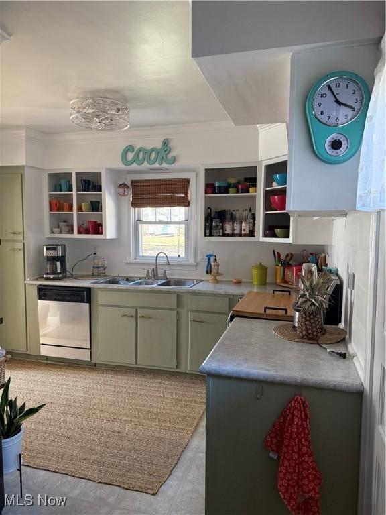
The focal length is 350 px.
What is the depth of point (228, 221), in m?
3.676
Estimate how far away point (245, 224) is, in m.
3.629
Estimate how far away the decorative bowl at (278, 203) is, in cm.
326.2
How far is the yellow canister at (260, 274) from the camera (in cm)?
362.1
